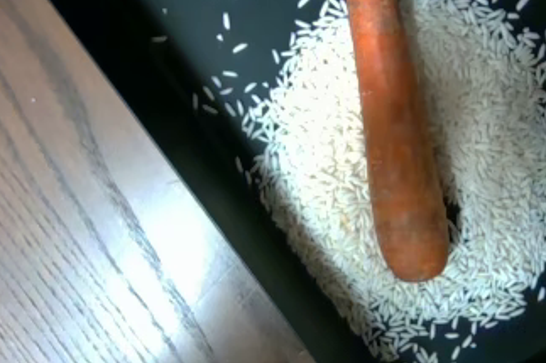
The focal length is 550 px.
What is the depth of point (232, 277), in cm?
25.2
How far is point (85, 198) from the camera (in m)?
0.25
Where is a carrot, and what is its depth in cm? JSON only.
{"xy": [404, 186], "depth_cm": 20.6}
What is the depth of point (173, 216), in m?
0.25
